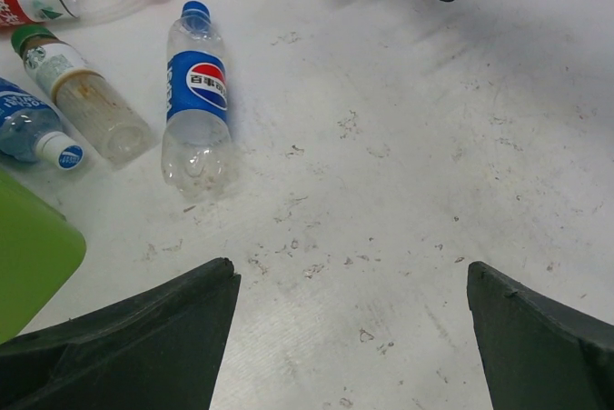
- the bottle seen at [21, 127] distance along gripper axis (cm): 20.4
- the tall lime-green plastic bin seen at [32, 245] distance (gripper tips) (cm): 29.6
